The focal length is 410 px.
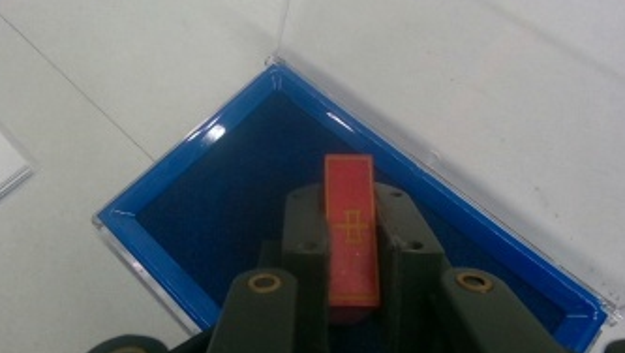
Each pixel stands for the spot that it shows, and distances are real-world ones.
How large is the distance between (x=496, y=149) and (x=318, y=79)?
0.245 feet

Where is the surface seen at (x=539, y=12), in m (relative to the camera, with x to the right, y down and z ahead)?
(0.101, -0.073, 0.184)

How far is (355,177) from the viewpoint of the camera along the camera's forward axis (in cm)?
9.5

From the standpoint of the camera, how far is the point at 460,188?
14.8 cm

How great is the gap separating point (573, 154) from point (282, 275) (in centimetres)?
13.4

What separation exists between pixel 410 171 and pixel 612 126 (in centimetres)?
9.1

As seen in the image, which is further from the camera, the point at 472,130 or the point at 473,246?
the point at 472,130

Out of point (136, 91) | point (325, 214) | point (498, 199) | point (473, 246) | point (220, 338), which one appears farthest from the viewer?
point (136, 91)

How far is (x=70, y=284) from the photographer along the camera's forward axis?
0.440 ft

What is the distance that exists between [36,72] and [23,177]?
0.051m

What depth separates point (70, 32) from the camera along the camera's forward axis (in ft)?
0.595

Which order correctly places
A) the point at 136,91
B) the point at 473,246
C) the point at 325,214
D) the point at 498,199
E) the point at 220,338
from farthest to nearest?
the point at 136,91
the point at 498,199
the point at 473,246
the point at 325,214
the point at 220,338

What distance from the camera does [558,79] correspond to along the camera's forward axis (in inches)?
6.63

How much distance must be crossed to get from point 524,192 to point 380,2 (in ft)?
0.340

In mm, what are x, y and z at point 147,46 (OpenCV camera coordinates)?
(-72, -56, 178)

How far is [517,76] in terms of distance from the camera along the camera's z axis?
0.556 feet

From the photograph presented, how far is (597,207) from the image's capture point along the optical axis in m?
0.145

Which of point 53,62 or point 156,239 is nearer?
point 156,239

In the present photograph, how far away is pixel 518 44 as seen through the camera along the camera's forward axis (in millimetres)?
177

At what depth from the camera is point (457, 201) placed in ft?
0.416

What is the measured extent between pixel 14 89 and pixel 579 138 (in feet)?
0.745

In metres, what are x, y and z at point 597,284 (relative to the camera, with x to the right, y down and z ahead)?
(0.094, 0.036, 0.134)

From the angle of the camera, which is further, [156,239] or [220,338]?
[156,239]
